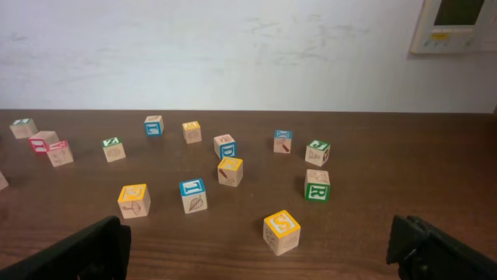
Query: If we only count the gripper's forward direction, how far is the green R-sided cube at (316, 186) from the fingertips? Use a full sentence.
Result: Moving straight along its axis, the tool tip reaches the level of the green R-sided cube at (316, 186) after 20.8 centimeters.
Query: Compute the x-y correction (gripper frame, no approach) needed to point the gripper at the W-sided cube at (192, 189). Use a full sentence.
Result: The alignment correction needed for the W-sided cube at (192, 189) in gripper coordinates is 7.0 centimeters to the left and 12.1 centimeters down.
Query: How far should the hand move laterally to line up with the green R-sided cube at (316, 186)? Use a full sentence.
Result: With respect to the gripper tips, the lateral displacement of the green R-sided cube at (316, 186) is 9.2 centimeters to the right.
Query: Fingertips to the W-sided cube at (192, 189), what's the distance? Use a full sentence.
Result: The gap between the jaw tips and the W-sided cube at (192, 189) is about 23.9 centimeters.
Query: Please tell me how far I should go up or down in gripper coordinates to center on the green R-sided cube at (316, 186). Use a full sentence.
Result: The gripper's vertical error to the green R-sided cube at (316, 186), expressed in its own frame, is 12.5 centimeters down.
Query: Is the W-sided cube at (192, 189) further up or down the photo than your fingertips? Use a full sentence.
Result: In the photo, the W-sided cube at (192, 189) appears further up.
